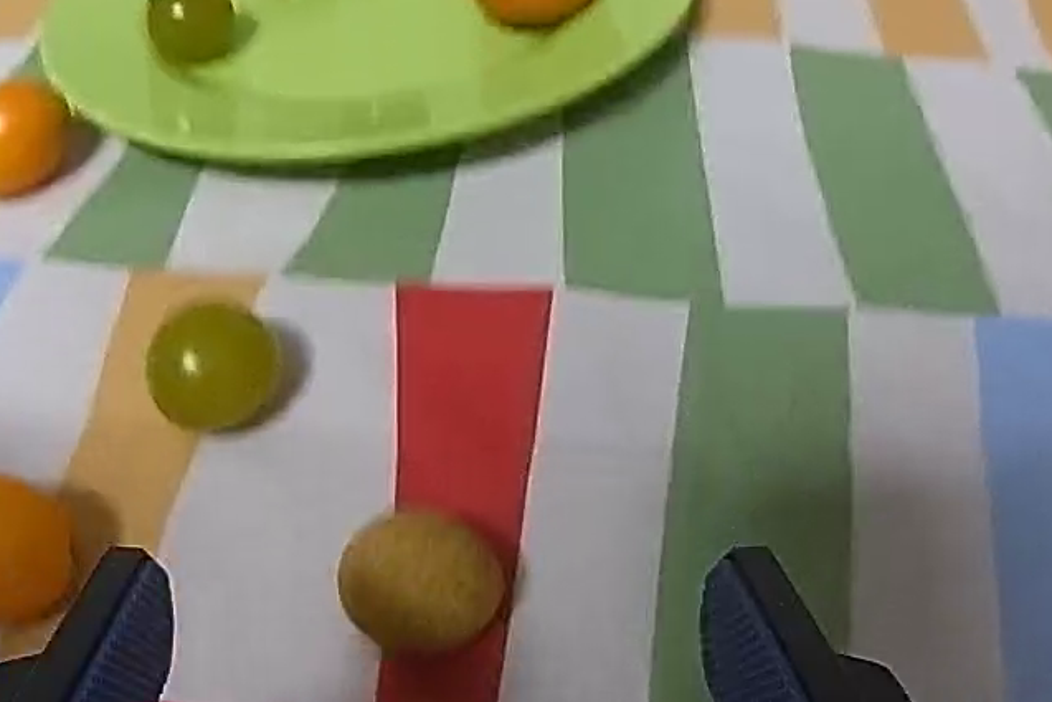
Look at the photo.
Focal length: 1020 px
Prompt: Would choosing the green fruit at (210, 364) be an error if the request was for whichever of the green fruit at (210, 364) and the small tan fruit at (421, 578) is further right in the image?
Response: yes

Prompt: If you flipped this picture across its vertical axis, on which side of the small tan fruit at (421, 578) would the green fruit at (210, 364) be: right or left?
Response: right

